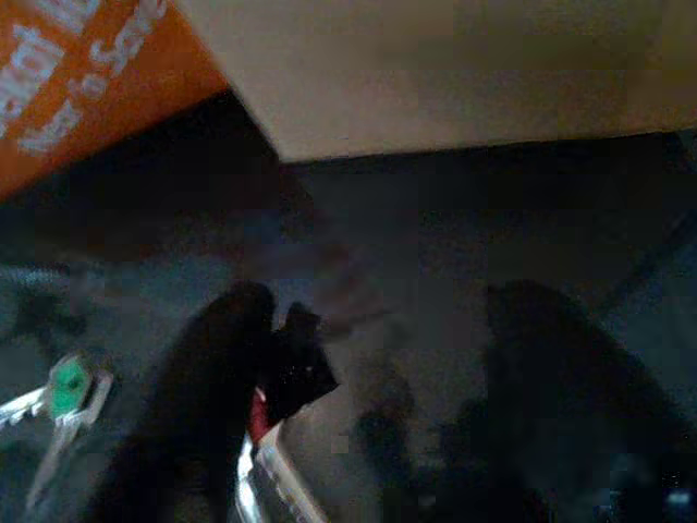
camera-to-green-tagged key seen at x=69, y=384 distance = 181 mm.
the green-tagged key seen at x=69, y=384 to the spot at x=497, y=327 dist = 177 mm.
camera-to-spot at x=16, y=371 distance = 198 mm.
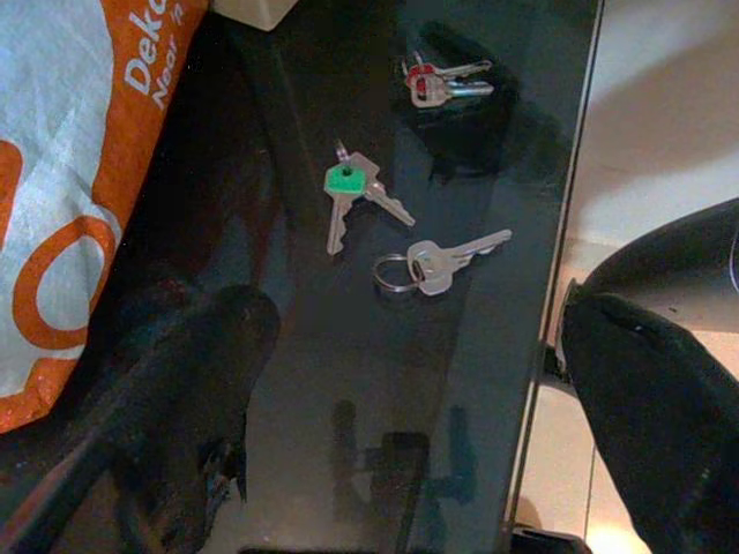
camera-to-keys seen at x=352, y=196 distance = 245 mm.
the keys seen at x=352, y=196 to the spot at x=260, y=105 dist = 86 mm.
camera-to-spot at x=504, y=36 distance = 288 mm.
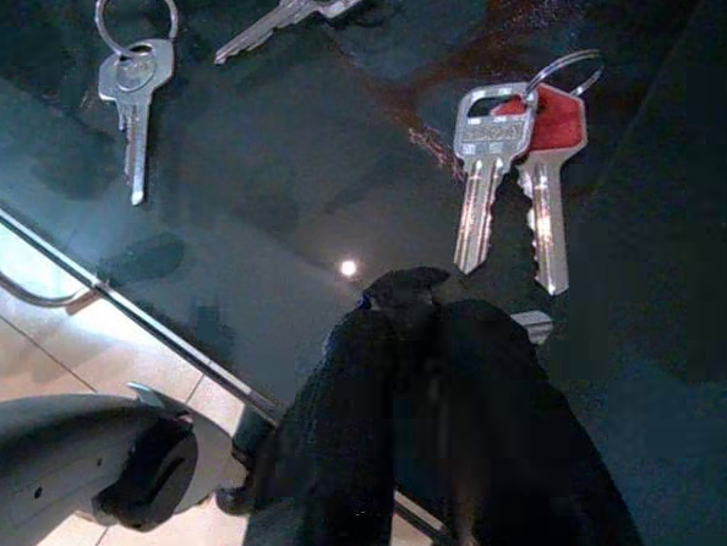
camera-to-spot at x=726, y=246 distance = 107 mm.
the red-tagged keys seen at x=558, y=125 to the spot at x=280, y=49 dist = 85 mm.
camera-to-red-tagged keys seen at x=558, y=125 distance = 119 mm.
